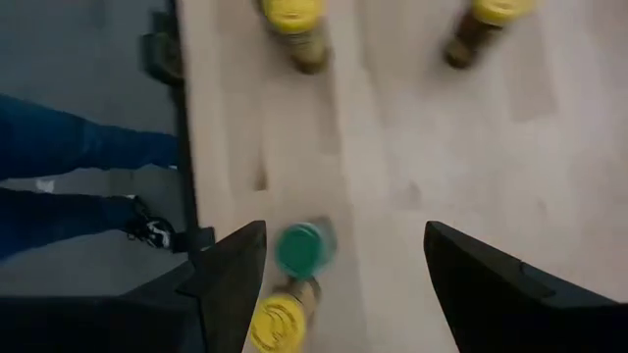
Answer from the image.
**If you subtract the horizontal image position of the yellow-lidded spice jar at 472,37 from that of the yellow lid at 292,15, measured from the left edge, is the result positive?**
no

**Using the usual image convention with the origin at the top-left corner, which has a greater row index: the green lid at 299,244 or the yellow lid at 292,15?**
the green lid

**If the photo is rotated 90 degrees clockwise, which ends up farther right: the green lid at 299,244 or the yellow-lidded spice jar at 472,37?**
the yellow-lidded spice jar

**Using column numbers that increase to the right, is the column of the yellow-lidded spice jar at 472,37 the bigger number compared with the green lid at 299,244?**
yes

